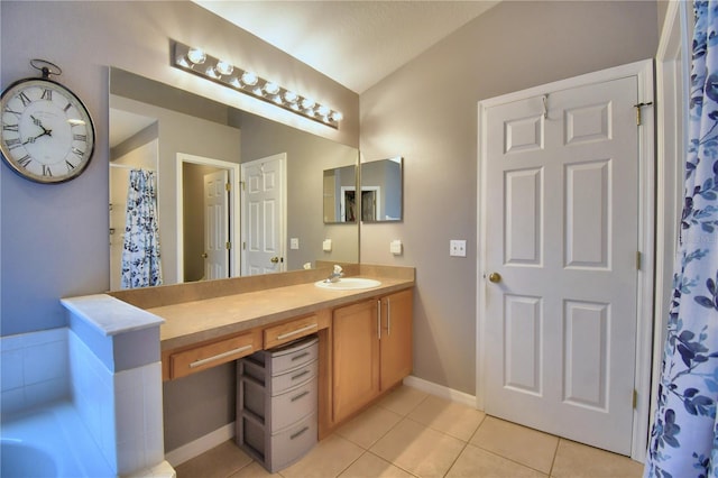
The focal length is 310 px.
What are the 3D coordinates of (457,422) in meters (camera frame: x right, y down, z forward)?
(0.63, 1.18, 2.02)

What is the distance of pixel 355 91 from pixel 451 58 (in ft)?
2.75

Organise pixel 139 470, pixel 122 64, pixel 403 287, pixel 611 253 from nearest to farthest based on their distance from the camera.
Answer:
pixel 139 470 < pixel 122 64 < pixel 611 253 < pixel 403 287

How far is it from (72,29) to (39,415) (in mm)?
1547

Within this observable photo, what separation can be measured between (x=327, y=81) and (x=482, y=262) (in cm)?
181

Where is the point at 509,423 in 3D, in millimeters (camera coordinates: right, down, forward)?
(963, 1178, 2010)

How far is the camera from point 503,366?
205cm

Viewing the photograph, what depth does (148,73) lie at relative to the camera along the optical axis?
1539 mm

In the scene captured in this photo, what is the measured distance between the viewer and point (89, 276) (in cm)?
137

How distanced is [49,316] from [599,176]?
8.86ft

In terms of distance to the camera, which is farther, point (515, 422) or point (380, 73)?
point (380, 73)

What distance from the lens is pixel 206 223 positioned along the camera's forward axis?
1787 millimetres

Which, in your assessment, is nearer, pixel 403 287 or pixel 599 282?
pixel 599 282

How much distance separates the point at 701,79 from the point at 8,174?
2.13m

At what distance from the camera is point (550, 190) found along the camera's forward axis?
1864 millimetres

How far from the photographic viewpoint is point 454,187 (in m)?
2.24

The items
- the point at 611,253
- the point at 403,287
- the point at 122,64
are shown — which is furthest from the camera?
the point at 403,287

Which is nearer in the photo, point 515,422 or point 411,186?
point 515,422

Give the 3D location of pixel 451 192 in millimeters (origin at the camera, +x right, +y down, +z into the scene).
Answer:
(664, -334, 2260)

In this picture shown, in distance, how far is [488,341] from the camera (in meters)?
2.10

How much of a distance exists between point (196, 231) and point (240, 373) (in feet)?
2.72

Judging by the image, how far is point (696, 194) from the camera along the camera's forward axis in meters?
0.65

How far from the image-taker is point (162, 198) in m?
1.58
